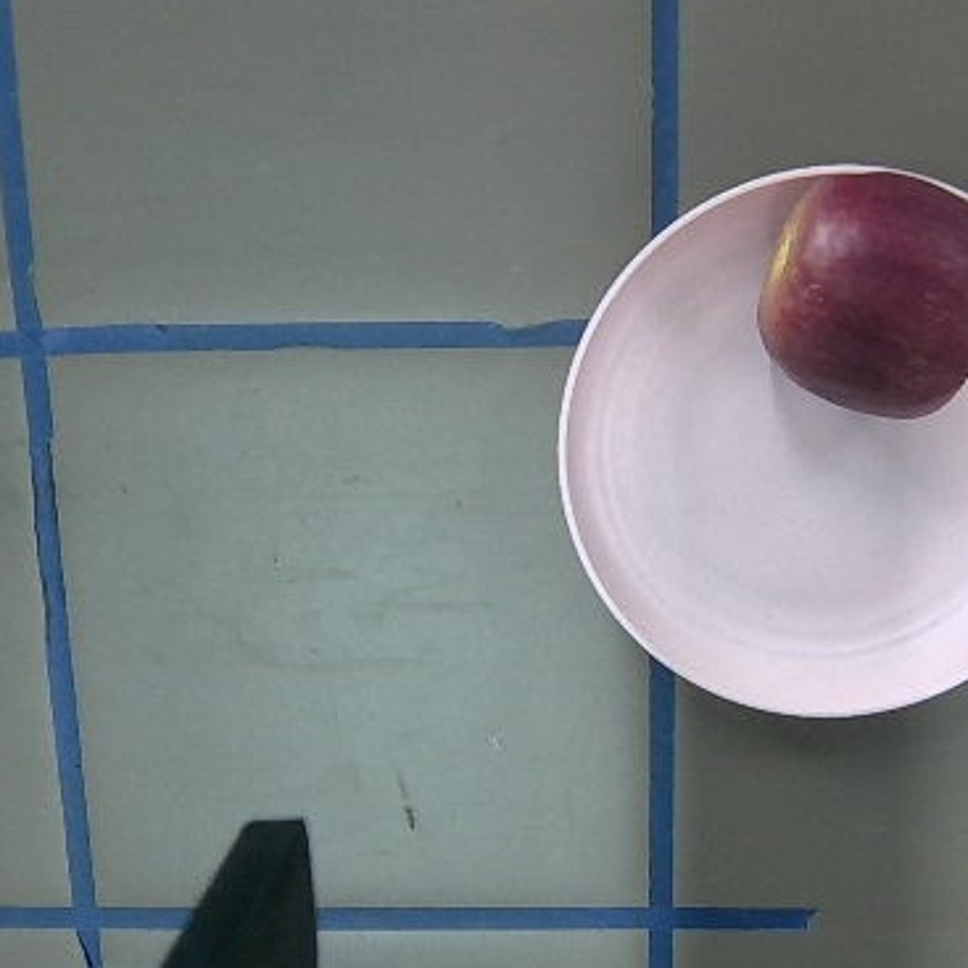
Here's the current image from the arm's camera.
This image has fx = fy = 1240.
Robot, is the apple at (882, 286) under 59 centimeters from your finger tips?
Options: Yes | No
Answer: Yes
